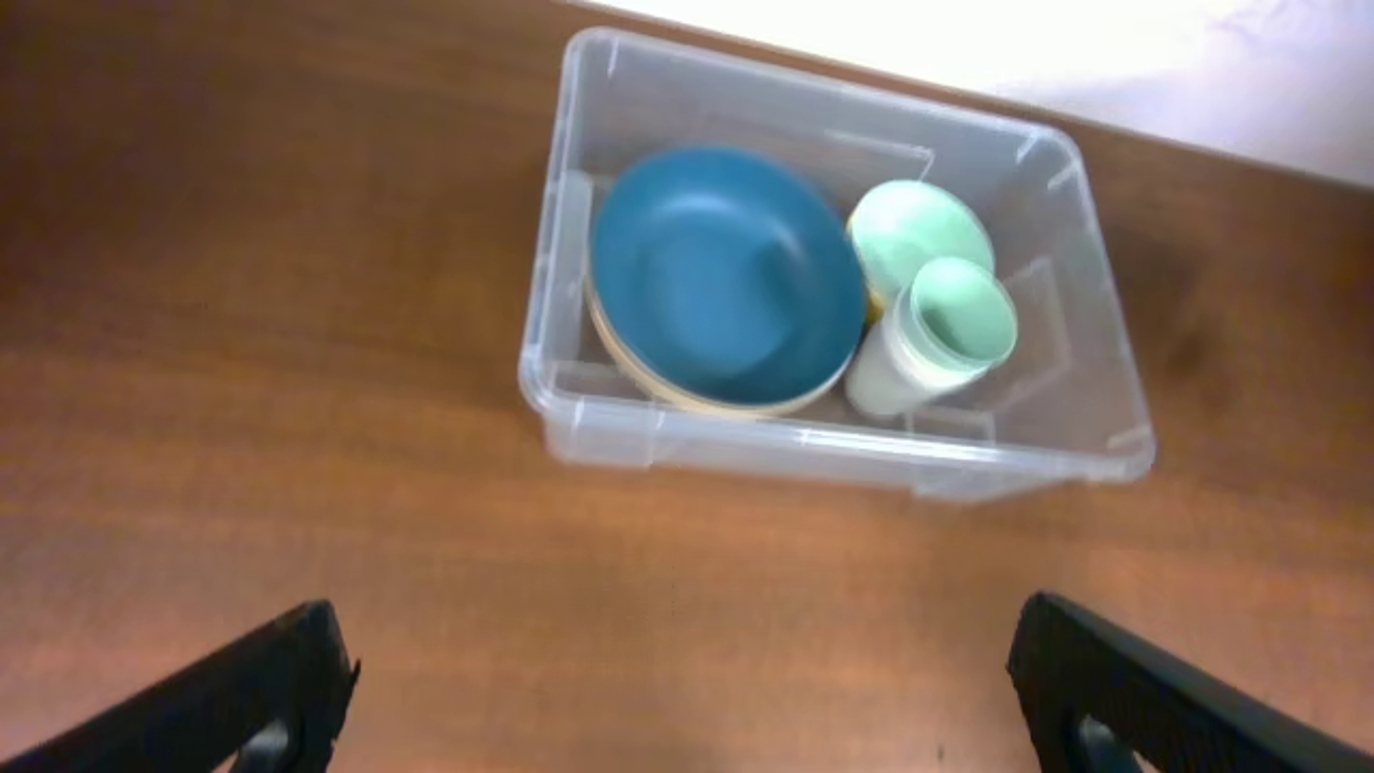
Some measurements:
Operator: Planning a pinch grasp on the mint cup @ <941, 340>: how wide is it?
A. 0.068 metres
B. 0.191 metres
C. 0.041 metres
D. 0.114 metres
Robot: A. 0.068 metres
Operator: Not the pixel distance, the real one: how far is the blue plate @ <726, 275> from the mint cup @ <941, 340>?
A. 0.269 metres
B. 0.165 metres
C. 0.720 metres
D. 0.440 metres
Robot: B. 0.165 metres
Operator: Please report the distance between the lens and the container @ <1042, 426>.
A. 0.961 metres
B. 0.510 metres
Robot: B. 0.510 metres
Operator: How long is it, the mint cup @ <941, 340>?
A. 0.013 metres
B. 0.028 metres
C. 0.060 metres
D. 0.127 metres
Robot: D. 0.127 metres
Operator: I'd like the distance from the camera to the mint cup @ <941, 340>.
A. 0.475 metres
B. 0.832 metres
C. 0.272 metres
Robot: A. 0.475 metres
